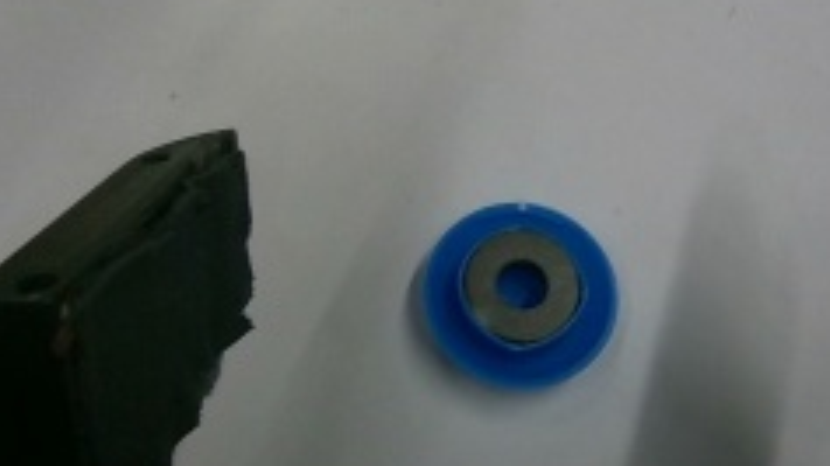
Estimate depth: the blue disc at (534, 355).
11.1 cm.

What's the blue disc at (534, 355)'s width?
2.9 cm.

